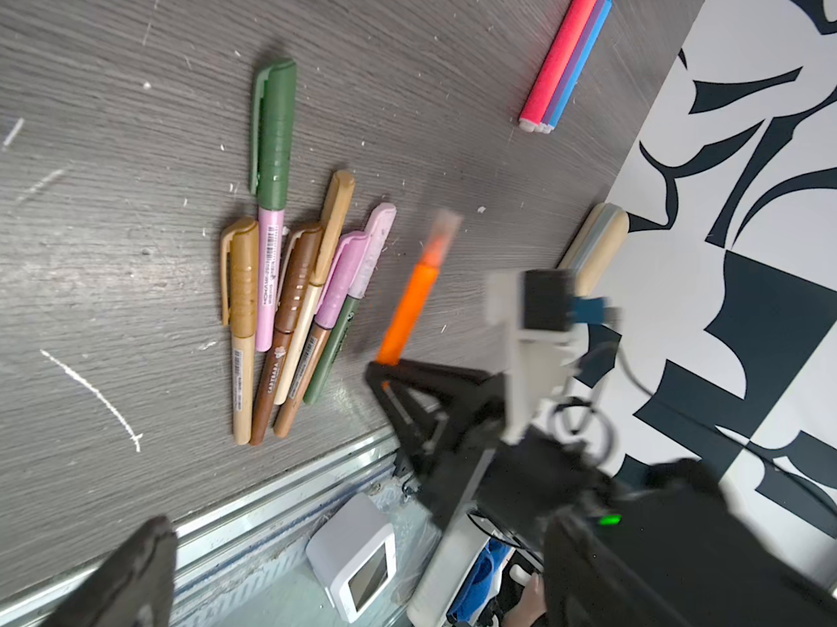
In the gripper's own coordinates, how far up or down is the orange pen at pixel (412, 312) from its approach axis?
6 centimeters down.
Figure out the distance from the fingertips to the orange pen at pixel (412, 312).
About 23 centimeters.
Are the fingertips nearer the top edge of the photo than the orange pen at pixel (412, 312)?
No.
